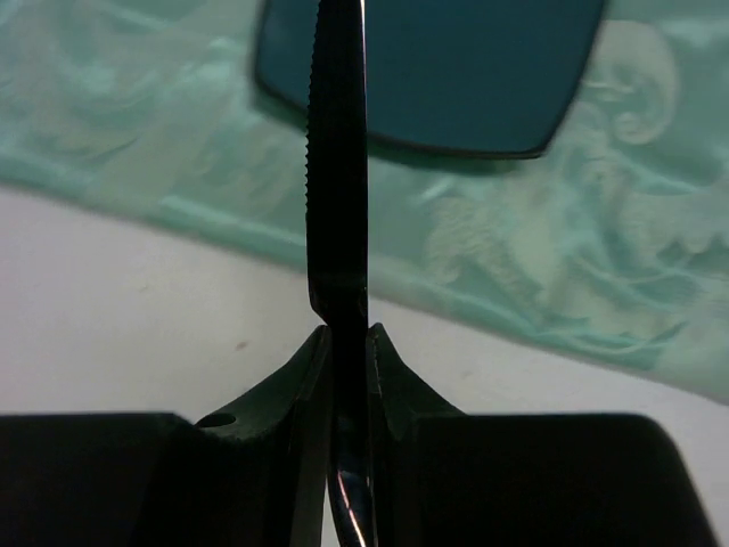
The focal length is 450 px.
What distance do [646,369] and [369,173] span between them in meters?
0.183

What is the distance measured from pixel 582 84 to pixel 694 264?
11.5 centimetres

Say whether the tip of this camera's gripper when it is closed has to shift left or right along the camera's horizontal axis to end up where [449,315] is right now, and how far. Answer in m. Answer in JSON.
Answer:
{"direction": "right", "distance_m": 0.051}

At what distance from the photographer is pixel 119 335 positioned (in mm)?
269

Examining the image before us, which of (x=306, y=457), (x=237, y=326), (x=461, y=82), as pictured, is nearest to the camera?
(x=306, y=457)

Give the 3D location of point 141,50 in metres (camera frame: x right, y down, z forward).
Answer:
(-0.139, -0.140, 0.276)

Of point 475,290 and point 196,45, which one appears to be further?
point 196,45

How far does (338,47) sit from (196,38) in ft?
0.637

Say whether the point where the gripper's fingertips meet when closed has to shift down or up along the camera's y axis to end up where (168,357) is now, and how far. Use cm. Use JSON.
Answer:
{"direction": "down", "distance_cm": 2.9}

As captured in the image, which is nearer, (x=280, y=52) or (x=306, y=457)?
(x=306, y=457)

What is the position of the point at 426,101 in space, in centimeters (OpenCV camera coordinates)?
(3.3, -9.5, 24.4)

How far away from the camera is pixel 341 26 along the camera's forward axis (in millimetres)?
128

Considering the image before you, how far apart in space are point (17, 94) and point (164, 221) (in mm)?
129

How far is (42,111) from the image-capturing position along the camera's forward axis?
275 mm

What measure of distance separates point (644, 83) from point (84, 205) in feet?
1.105

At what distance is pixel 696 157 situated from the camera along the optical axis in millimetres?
244

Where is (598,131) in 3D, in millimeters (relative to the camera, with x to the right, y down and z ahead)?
(129, -81, 249)

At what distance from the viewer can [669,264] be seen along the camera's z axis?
0.238m

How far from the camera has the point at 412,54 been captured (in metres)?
0.247

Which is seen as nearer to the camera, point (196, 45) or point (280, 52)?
point (280, 52)

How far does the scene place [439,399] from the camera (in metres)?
0.086

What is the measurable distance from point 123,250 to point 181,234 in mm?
38

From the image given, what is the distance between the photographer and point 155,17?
0.906ft

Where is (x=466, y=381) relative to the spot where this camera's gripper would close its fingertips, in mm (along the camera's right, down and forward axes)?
(61, 39, 101)

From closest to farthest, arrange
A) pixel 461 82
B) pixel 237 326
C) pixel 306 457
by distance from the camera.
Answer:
pixel 306 457 < pixel 461 82 < pixel 237 326

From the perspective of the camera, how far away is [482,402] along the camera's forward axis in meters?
0.249

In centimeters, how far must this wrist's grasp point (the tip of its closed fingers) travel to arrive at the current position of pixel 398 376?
5.3
